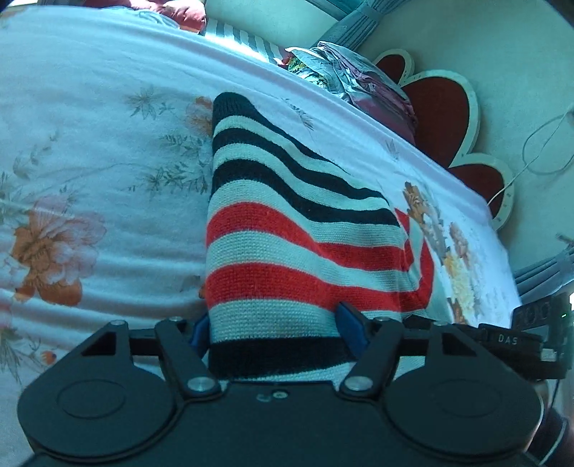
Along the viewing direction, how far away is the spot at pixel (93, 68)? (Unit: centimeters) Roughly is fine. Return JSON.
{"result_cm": 17}
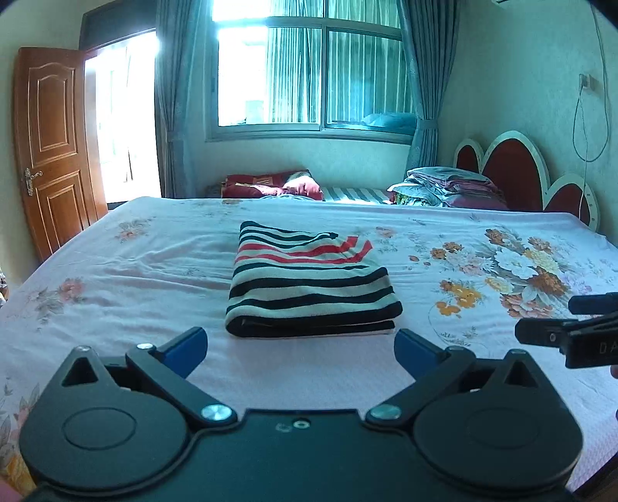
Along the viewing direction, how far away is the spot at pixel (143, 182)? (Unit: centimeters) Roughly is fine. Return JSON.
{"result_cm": 318}
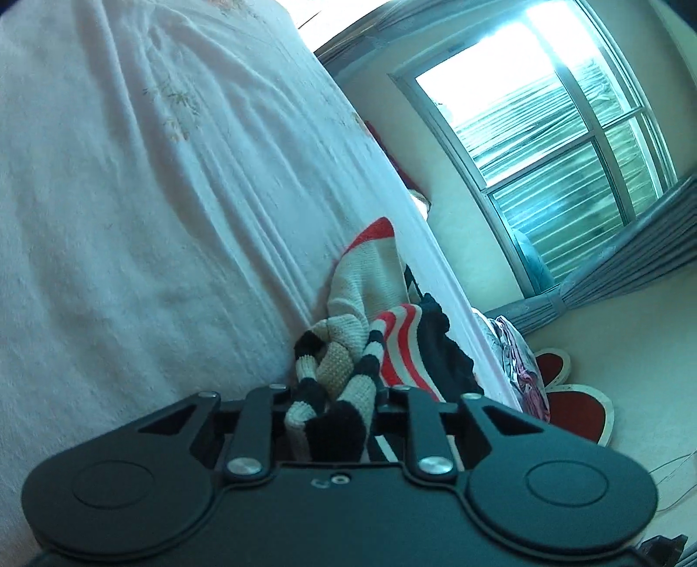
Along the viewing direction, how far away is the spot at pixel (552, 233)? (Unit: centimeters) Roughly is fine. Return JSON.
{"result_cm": 177}
